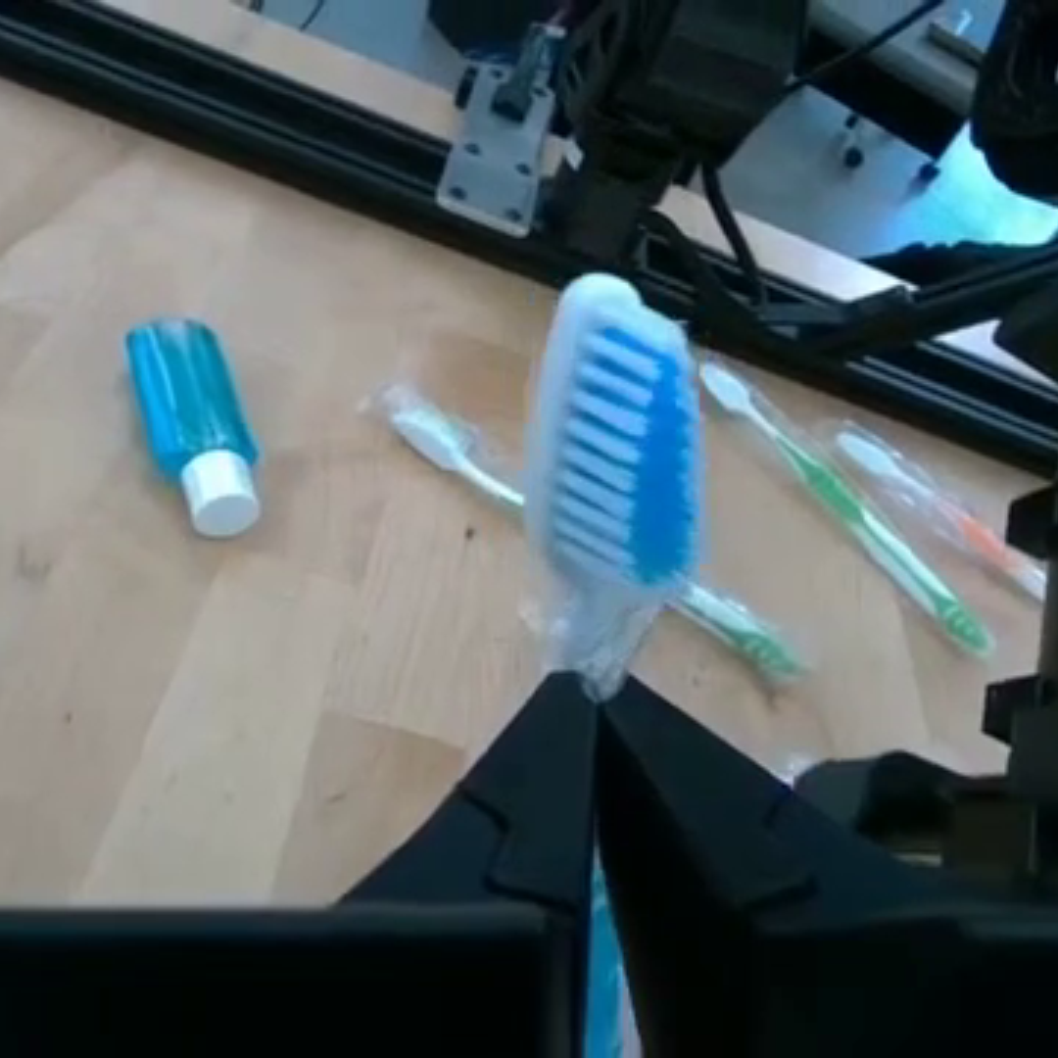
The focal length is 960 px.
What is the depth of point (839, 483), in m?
0.462
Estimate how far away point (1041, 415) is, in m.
0.552
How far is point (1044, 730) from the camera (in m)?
0.163
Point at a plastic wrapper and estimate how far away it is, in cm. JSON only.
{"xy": [921, 504], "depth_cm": 48.0}
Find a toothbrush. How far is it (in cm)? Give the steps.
Position in the image: (818, 474)
Edges: (705, 364), (989, 653)
Size in the image = sqrt((989 - 705)^2 + (653 - 364)^2) = 405 px
Physical size ≈ 19.1 cm
Depth = focal length * physical size / size in the image = 960 * 19.1 / 405 = 45.3 cm
